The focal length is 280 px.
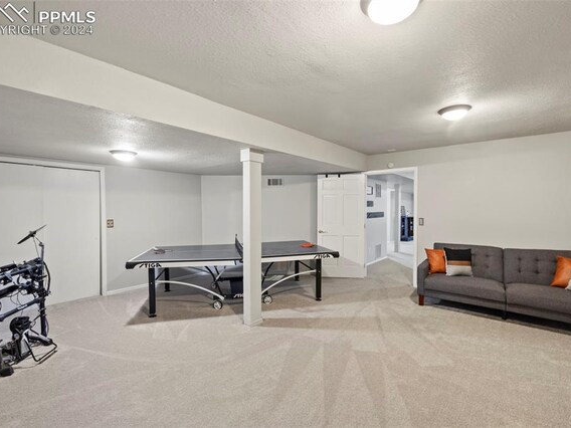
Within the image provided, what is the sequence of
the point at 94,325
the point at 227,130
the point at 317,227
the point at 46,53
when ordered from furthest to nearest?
the point at 317,227 > the point at 94,325 > the point at 227,130 > the point at 46,53

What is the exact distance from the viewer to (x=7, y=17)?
4.90ft

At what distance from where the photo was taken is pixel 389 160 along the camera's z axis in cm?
523

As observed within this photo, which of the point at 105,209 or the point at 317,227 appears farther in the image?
the point at 317,227

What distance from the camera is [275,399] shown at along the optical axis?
2.04m

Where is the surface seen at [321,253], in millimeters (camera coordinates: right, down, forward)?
(526, 579, 4146)

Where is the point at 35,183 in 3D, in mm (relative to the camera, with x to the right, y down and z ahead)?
(-3483, -429, 4052)

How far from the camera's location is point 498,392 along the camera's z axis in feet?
6.78

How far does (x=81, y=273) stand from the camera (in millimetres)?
4506

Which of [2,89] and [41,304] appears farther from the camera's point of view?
[41,304]

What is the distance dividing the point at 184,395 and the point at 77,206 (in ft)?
12.2

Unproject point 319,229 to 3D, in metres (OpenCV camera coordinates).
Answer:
(0.69, 0.31, 5.72)

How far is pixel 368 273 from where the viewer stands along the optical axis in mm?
5970

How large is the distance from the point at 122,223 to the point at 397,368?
15.4 ft

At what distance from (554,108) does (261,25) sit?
308cm

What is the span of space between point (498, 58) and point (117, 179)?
522 cm

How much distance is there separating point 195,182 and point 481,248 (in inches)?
209

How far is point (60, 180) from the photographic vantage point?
429 cm

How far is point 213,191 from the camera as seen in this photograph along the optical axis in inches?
246

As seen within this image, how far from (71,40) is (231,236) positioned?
4815 millimetres

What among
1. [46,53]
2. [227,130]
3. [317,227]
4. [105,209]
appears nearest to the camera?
[46,53]

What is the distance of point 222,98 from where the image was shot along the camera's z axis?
2.60m

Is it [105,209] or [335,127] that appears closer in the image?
[335,127]
